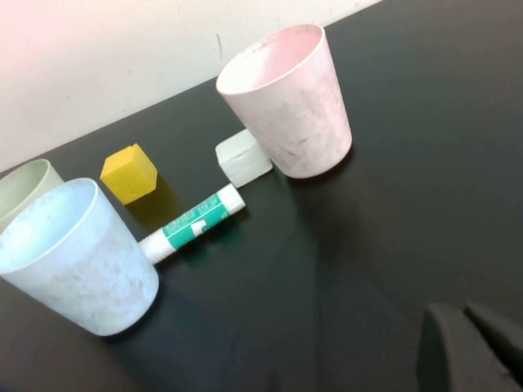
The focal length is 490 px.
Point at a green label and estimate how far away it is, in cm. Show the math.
Location: (209, 212)
Edges: (167, 239), (223, 204)
Size in the image = √((223 − 167)² + (239 − 204)²) = 66 px
True size ≈ 4.5 cm
Distance from the camera = focal length × true size / size in the image = 490 × 4.5 / 66 = 33.4 cm
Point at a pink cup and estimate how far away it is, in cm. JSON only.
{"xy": [280, 86], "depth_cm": 27.6}
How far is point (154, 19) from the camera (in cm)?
56.3
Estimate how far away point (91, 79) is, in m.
0.609
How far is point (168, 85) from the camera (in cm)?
61.3
